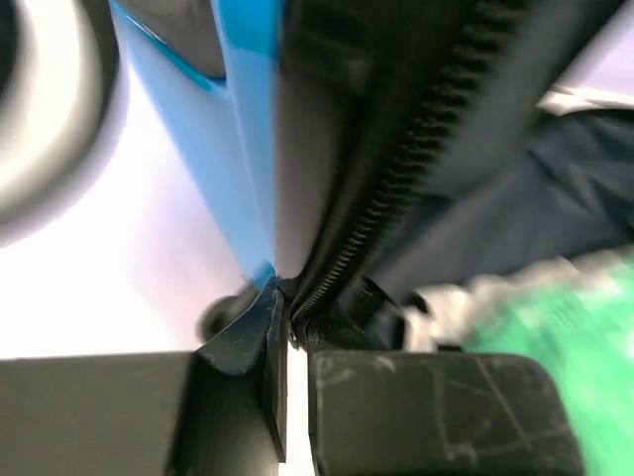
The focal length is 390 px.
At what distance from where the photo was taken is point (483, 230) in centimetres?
47.5

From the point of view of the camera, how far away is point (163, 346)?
438 mm

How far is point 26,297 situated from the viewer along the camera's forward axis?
0.328 m

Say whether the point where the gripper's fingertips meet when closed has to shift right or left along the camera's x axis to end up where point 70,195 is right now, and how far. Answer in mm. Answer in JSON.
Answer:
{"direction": "left", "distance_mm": 201}

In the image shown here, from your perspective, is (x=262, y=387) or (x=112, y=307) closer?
(x=262, y=387)

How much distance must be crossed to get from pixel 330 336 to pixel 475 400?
0.193ft

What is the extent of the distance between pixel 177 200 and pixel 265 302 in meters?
0.292

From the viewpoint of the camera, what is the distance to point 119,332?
39.6 centimetres

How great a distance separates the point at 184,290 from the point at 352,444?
0.422 meters

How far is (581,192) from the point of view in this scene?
46.9cm

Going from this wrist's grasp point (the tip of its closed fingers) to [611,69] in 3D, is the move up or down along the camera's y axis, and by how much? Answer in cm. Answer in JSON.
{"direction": "up", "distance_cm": 25.2}

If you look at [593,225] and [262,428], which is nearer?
[262,428]

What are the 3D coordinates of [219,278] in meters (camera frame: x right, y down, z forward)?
(-0.116, 0.052, 0.445)

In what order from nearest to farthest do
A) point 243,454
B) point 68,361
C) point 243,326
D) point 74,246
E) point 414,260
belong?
point 68,361, point 243,454, point 243,326, point 74,246, point 414,260

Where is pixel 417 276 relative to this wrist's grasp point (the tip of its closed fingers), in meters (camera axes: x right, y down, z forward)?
(0.114, 0.032, 0.289)

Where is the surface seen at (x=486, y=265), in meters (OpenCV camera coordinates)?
(0.194, 0.039, 0.457)

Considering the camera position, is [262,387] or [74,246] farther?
[74,246]

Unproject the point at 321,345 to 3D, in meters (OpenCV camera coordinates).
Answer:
(0.000, 0.024, 0.084)

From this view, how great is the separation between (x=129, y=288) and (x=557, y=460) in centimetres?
41.1

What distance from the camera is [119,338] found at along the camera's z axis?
1.304 feet

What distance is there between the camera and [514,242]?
464mm

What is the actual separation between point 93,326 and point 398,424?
1.380ft

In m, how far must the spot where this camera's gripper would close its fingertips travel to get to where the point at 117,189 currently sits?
0.261

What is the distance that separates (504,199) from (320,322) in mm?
457

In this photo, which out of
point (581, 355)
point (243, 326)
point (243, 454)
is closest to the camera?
point (243, 454)

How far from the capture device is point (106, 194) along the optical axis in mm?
335

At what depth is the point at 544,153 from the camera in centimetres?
50.4
